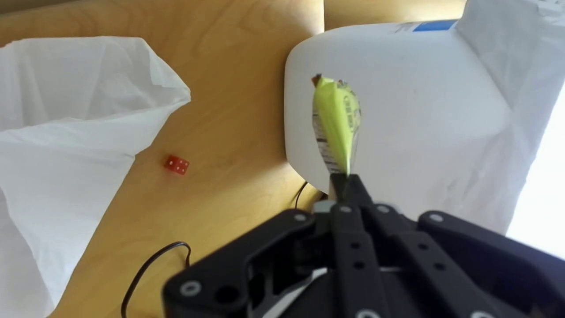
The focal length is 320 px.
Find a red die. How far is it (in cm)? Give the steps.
Position in the image: (177, 164)
Endpoints: (166, 160), (186, 169)
Span in pixels = √((186 − 166)² + (169 − 160)²) = 22 px
Actual span ≈ 2.2 cm
Distance = focal length × actual span ÷ span in pixels = 320 × 2.2 ÷ 22 = 32.0 cm
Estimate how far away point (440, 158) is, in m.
0.305
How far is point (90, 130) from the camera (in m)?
0.219
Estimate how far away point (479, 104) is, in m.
0.272
